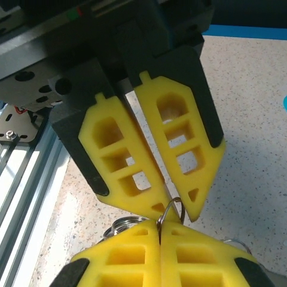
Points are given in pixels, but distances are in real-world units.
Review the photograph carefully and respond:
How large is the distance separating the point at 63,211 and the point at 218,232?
18.8 cm

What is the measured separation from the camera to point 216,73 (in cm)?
44.9

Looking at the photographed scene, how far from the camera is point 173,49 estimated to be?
85 mm

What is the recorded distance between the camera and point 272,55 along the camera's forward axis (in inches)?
19.11

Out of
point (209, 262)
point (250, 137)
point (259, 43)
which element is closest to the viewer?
point (209, 262)

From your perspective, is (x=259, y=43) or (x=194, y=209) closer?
(x=194, y=209)

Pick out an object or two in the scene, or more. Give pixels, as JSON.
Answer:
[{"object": "keyring", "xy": [170, 204]}]

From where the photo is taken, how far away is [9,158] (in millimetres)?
339

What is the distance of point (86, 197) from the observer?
0.301m

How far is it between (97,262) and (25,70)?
6.9 centimetres

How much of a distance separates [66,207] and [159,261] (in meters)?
0.257

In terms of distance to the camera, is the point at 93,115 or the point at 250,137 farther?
the point at 250,137

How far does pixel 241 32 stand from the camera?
55.4 centimetres

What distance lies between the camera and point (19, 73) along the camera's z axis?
0.086 metres

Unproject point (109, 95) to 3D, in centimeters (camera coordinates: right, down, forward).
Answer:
(-1.3, -1.8, 9.0)

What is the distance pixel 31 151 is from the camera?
347mm

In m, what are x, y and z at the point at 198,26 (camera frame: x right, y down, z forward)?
(0.026, -0.055, 0.108)

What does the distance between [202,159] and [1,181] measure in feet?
1.019
